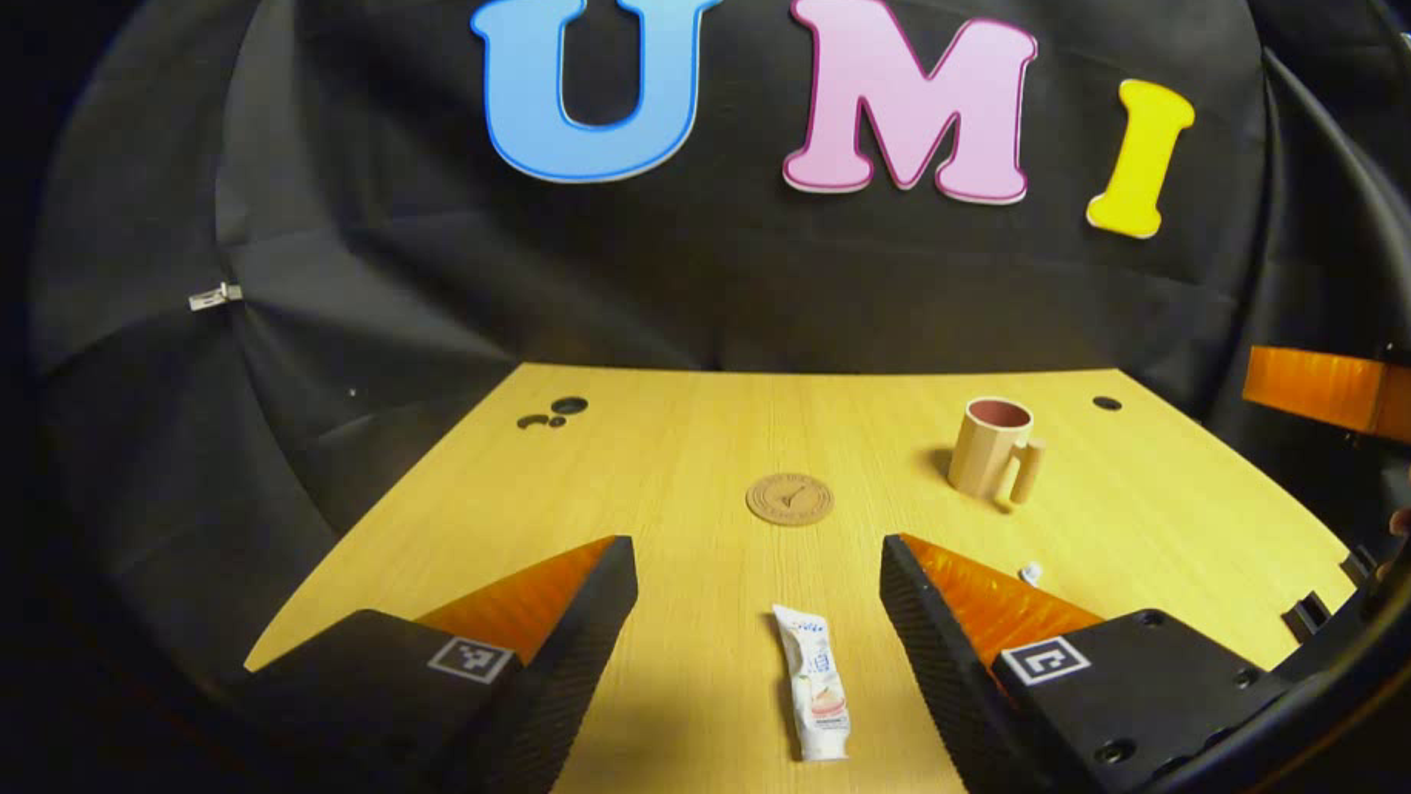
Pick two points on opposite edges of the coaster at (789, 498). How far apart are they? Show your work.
True span ≈ 9.1 cm
Edges: (744, 499), (834, 499)
Span in pixels = 834 - 744 = 90 px
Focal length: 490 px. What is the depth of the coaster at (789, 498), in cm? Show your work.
Distance from the camera = focal length * true span / span in pixels = 490 * 9.1 / 90 = 49.5 cm
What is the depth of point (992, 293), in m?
0.708
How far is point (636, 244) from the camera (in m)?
0.653
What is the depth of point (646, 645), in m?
0.284
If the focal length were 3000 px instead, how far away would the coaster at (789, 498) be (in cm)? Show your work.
Distance from the camera = focal length * true span / span in pixels = 3000 * 9.1 / 90 = 303.3 cm
